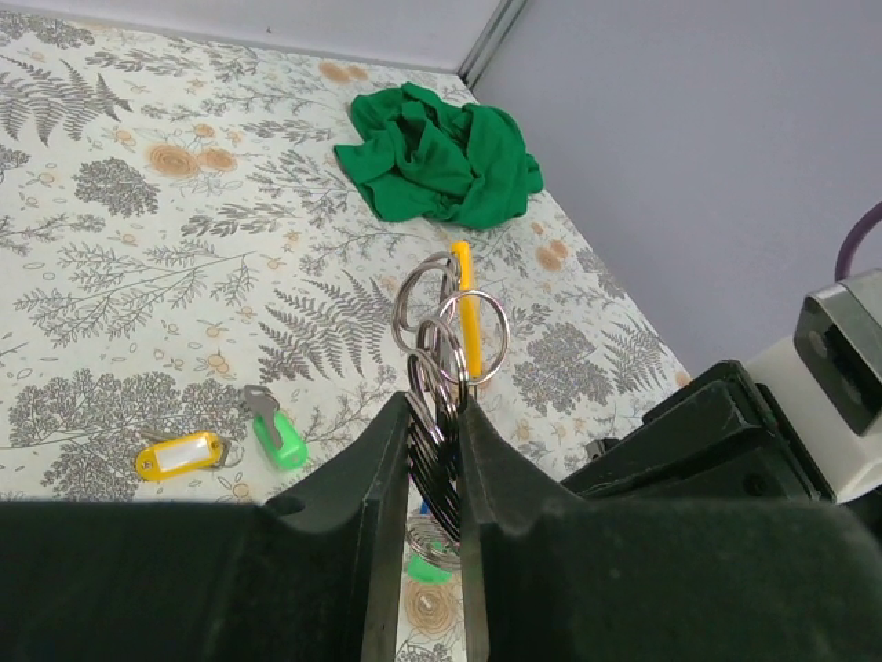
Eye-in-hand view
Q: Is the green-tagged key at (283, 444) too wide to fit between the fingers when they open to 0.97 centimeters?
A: yes
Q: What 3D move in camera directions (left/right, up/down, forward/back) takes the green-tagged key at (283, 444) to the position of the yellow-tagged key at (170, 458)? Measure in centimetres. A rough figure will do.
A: left by 6 centimeters, down by 0 centimeters and back by 3 centimeters
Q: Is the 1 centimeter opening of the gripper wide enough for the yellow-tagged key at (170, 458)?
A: no
